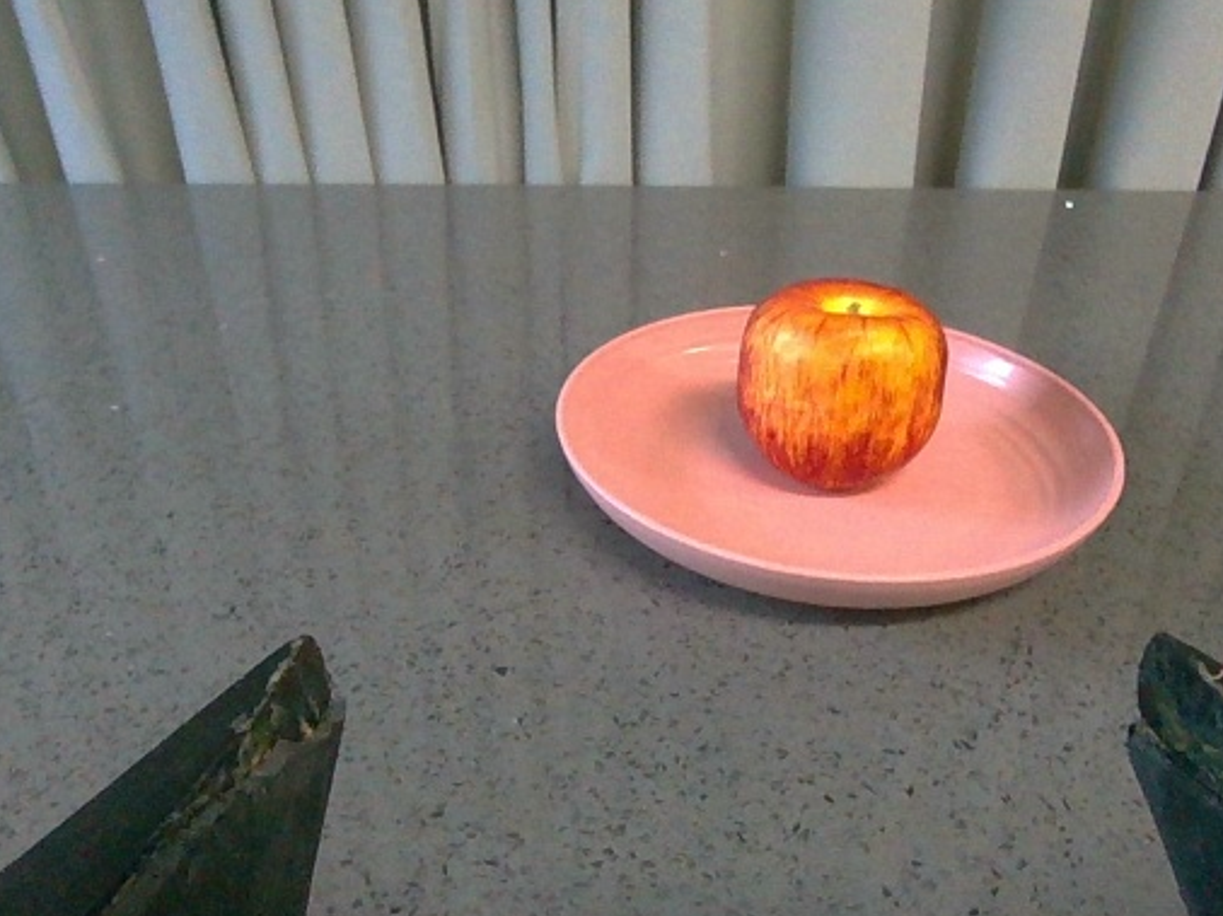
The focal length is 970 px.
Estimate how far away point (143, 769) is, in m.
0.077
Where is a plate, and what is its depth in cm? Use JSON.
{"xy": [1013, 479], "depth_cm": 33.2}
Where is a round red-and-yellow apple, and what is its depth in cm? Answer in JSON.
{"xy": [842, 358], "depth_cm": 29.2}
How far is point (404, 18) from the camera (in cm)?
65.3
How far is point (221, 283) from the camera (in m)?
0.528
